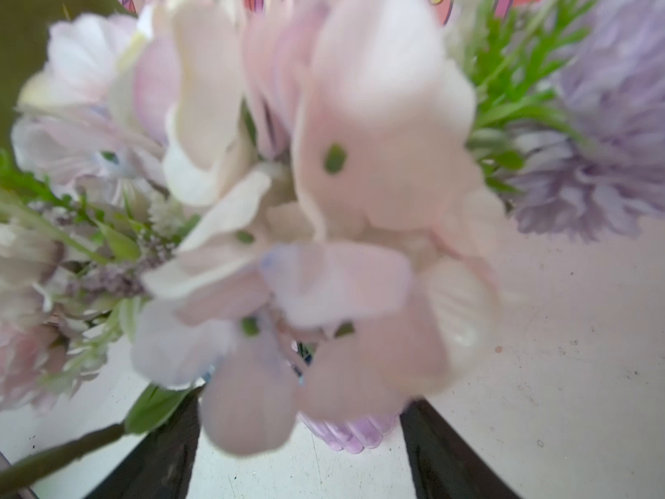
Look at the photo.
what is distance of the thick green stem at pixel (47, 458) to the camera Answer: around 2 inches
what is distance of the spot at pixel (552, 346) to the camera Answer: around 12 inches
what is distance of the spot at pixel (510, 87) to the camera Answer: around 3 inches
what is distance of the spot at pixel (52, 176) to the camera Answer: around 3 inches
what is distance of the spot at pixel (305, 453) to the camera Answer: around 12 inches
